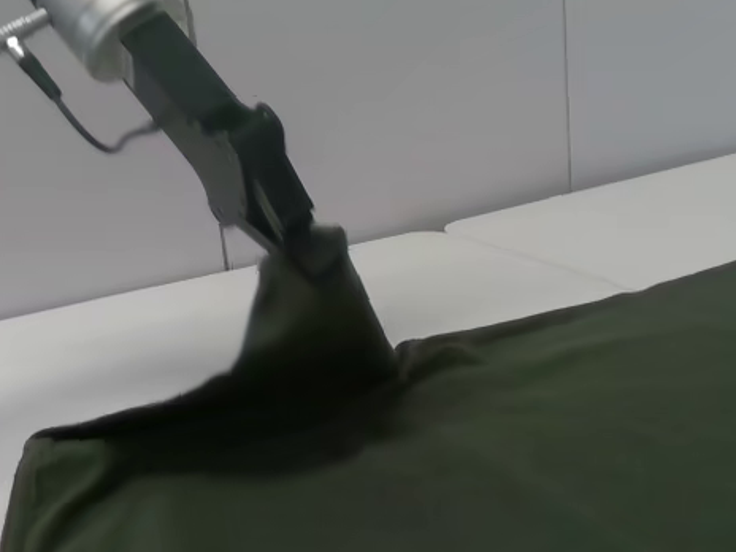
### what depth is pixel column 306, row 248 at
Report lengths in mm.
Looks like 481 millimetres.

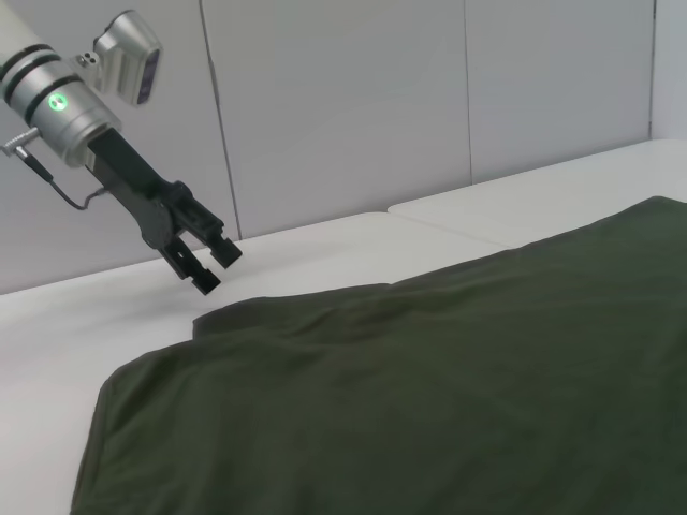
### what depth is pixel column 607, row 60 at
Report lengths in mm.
Looks like 1065 millimetres.

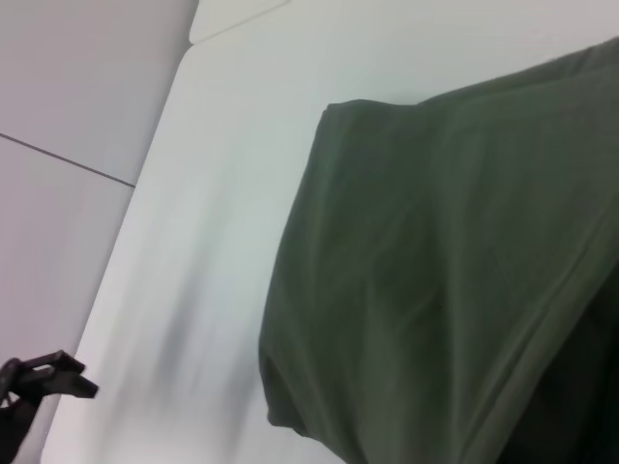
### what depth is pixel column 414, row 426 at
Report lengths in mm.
Looks like 309 millimetres.

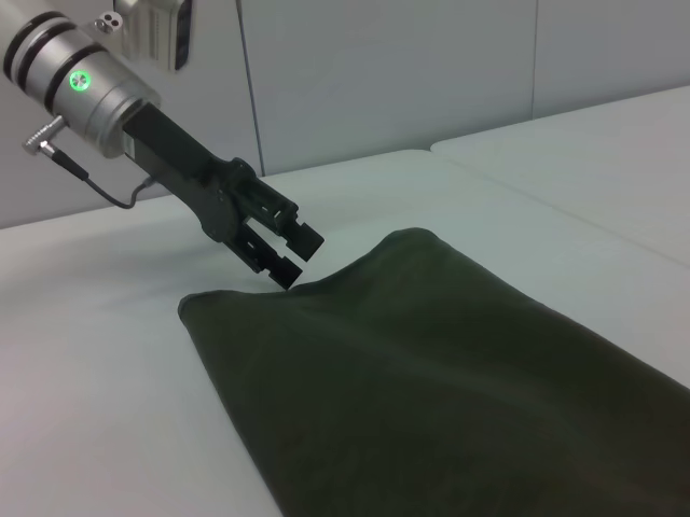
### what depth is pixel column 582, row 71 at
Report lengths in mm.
Looks like 893 millimetres.

